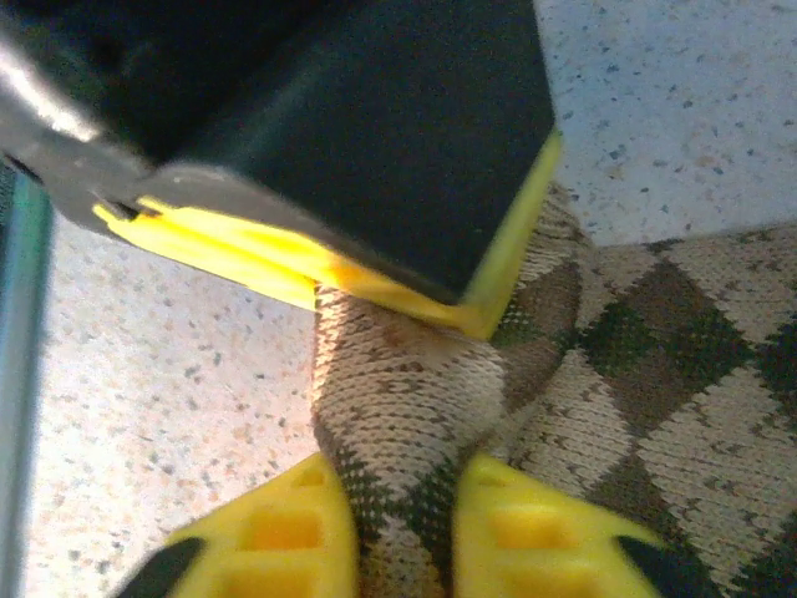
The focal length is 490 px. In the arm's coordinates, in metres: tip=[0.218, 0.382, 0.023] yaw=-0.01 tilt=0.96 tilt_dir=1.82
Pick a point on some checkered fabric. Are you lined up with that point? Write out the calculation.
Checkered fabric: pixel (631, 380)
Spot straight below the gripper: (407, 485)
Error right in the image: about 0.045 m
Error up in the image: about 0.020 m
Image right, in the arm's axes = (cos(yaw), sin(yaw)) = (cos(-0.01), sin(-0.01)) = (1.000, -0.010)
Image up, in the arm's axes = (-sin(yaw), cos(yaw)) = (0.010, 1.000)
Move = error right * image right + error up * image up = 0.045 * (1.000, -0.010) + 0.020 * (0.010, 1.000) = (0.045, 0.020) m
New position = tip + move = (0.218, 0.382) + (0.045, 0.020) = (0.263, 0.402) m
Length of the move = sqrt(0.045^2 + 0.020^2) = 0.049 m
Lined up (within 0.02 m)? 0.049 >= 0.02, so no
